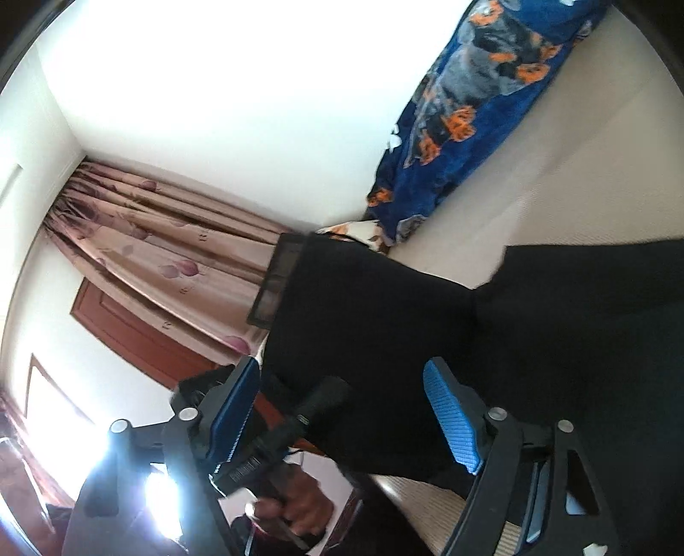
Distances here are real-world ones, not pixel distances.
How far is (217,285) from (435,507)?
4.133ft

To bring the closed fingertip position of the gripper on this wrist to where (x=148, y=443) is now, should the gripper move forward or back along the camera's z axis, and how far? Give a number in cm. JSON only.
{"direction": "back", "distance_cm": 7.2}

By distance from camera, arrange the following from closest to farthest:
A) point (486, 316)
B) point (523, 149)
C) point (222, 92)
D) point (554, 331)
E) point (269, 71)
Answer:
point (554, 331) → point (486, 316) → point (523, 149) → point (269, 71) → point (222, 92)

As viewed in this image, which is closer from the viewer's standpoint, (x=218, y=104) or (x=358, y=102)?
(x=358, y=102)

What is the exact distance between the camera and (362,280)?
0.697 ft

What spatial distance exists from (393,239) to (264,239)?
711 millimetres

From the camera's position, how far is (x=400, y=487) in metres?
0.242

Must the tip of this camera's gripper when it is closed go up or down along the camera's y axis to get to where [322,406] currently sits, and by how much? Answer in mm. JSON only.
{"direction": "down", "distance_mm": 40}

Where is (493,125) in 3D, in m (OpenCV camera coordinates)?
(0.248, -0.270, 0.313)

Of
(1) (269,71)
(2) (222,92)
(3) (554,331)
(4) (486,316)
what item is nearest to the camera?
(3) (554,331)

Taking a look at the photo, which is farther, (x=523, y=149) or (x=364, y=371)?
(x=523, y=149)

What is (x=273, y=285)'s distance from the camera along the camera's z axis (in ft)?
3.897

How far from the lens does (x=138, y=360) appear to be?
3.436ft

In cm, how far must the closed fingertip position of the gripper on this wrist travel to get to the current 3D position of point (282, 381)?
8.7

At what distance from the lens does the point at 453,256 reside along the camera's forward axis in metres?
0.394

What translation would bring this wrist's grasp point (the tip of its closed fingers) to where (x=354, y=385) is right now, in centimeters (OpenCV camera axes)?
(0.9, 3.3, 5.5)

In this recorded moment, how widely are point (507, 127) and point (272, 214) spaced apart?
106.8 cm

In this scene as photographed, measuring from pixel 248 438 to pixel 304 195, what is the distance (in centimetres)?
94.1

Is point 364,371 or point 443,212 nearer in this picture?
point 364,371

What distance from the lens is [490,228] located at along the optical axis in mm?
310

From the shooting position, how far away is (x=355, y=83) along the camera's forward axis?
49.0cm

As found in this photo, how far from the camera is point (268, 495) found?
0.178 meters

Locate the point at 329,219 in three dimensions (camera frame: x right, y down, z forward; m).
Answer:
(-0.046, -0.299, 1.084)

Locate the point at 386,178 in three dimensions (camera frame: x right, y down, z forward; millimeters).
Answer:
(124, -303, 657)

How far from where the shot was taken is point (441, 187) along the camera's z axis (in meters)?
0.491

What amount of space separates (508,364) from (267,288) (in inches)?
43.63

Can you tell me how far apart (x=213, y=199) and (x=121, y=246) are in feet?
2.089
